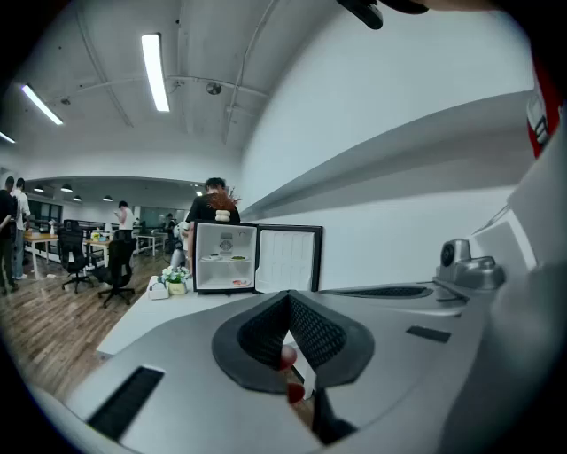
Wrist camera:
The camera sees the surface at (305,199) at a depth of 867 mm.
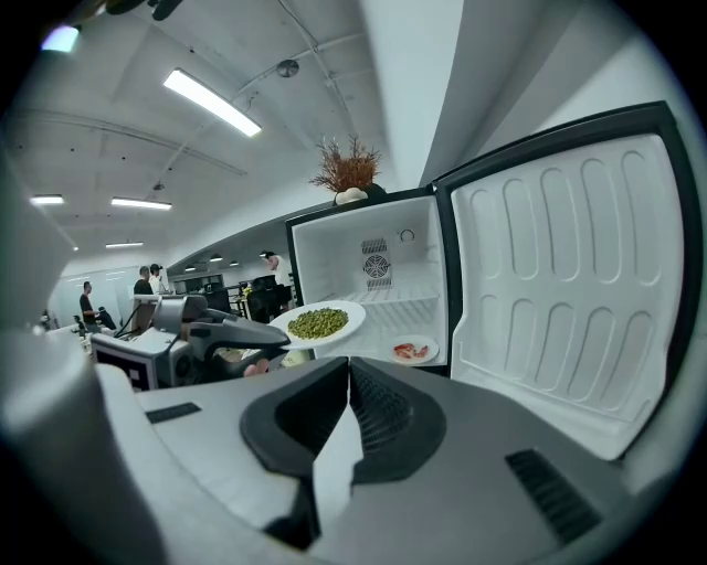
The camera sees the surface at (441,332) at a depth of 393 mm.
